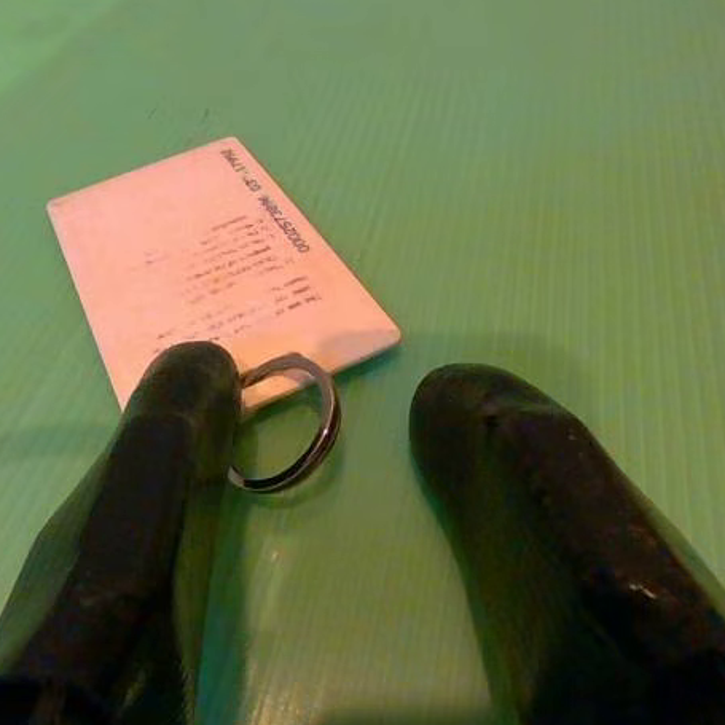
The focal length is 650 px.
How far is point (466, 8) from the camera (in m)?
0.208
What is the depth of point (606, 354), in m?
0.122
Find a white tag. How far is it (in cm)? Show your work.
Pixel: (212, 262)
Edge pixels: (90, 324), (322, 239)
Span in the image = √((322 - 90)² + (324 - 239)²) = 247 px
True span ≈ 5.1 cm
Distance = focal length · true span / span in the image = 650 · 5.1 / 247 = 13.4 cm
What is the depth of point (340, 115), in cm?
18.1
